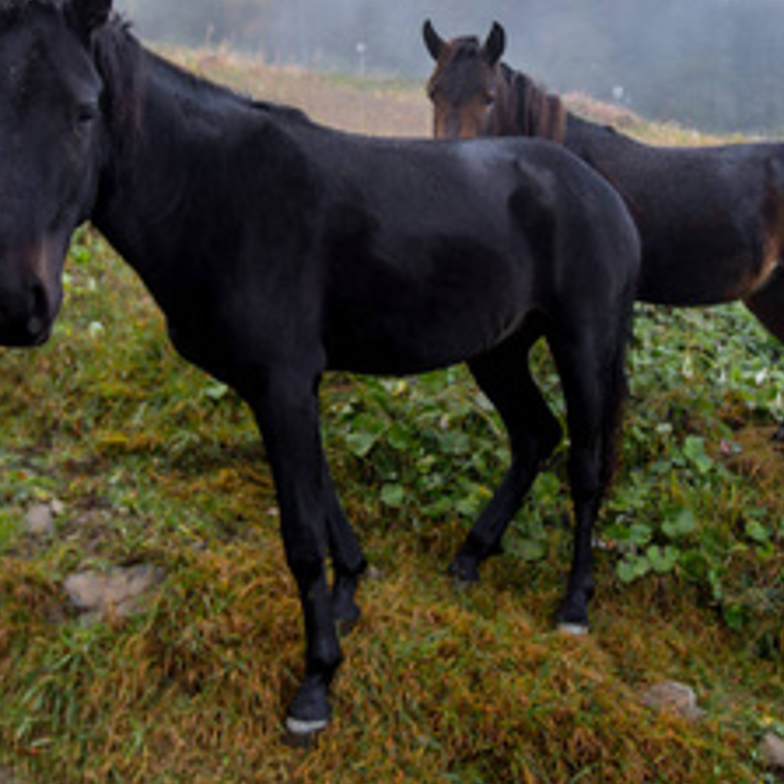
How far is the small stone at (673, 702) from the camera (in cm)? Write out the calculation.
Endpoints: (642, 692), (705, 712)
Actual span ≈ 22.5 cm
Span in pixels = sqrt((705 - 642)^2 + (712 - 692)^2) = 66 px
Focal length ≈ 730 px
Depth = focal length * actual span / span in pixels = 730 * 22.5 / 66 = 248.9 cm
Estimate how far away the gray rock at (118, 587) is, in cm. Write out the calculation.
Endpoints: (61, 587), (162, 577)
Actual span ≈ 38.4 cm
Span in pixels = sqrt((162 - 61)^2 + (587 - 577)^2) = 101 px
Depth = focal length * actual span / span in pixels = 730 * 38.4 / 101 = 277.5 cm
